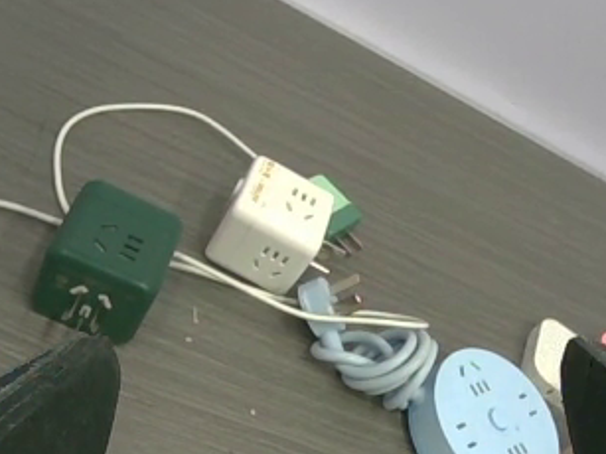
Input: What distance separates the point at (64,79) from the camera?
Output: 53.0 cm
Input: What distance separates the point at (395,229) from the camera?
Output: 58.7 cm
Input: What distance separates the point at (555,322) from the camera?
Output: 57.6 cm
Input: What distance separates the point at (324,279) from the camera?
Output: 48.0 cm
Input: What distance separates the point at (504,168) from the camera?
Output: 71.3 cm
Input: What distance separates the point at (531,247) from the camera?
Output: 65.4 cm
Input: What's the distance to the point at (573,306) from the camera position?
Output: 62.9 cm
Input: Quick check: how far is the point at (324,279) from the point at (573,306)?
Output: 26.0 cm
